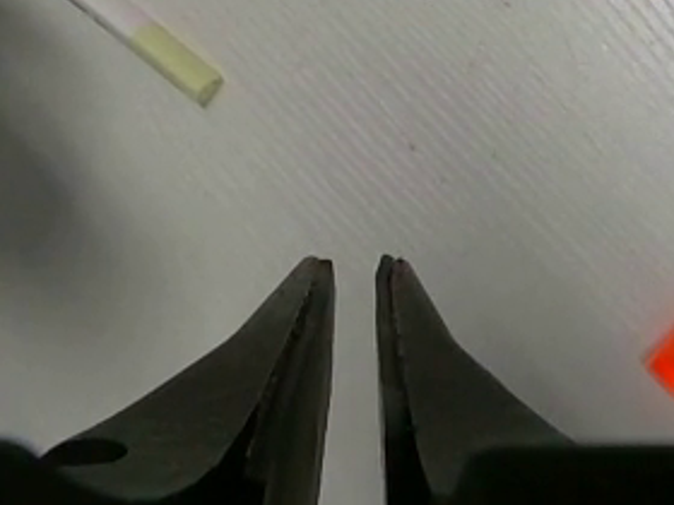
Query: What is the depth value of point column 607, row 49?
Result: Point column 607, row 49 lies at roughly 26.9 centimetres from the camera.
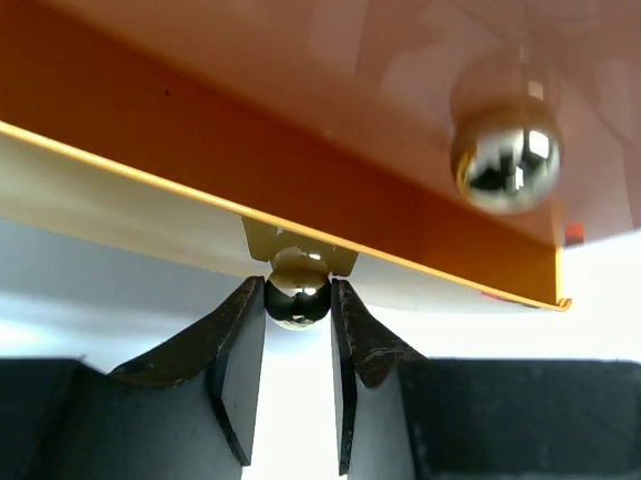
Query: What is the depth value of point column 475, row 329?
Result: Point column 475, row 329 lies at roughly 42.8 centimetres from the camera.
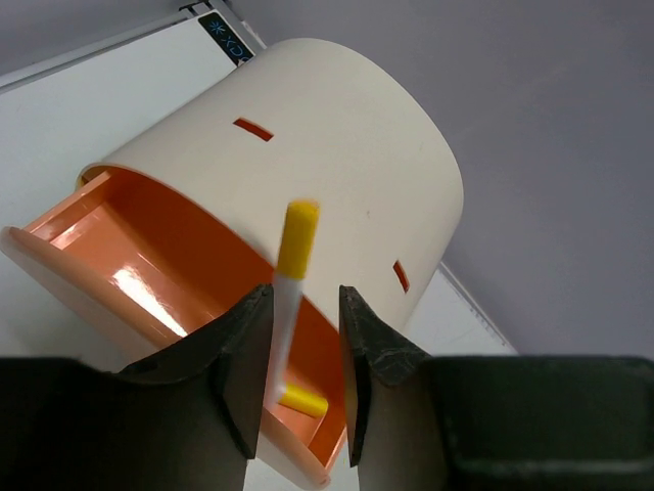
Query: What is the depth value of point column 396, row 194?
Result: Point column 396, row 194 lies at roughly 23.4 centimetres from the camera.
